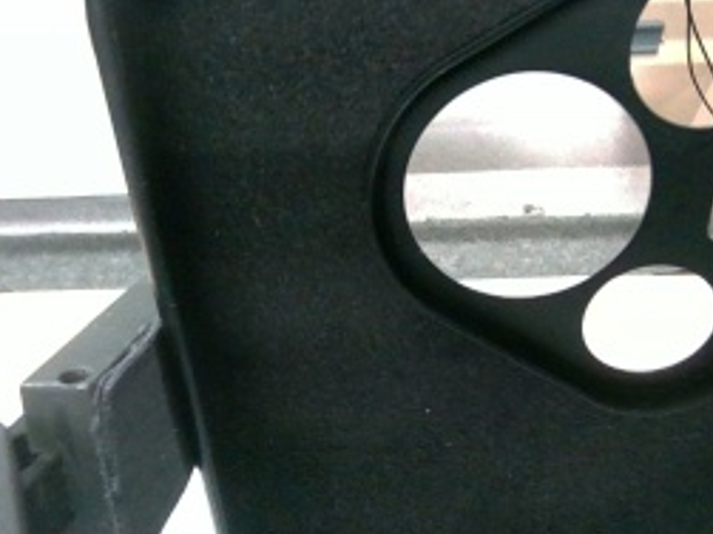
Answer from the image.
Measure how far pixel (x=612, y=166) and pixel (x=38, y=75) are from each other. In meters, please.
1.33 m
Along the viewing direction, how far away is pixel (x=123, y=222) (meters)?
1.56 m
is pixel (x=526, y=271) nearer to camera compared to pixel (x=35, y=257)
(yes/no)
yes
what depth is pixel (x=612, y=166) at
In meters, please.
1.52 m
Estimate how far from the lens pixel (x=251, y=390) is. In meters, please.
0.08 m
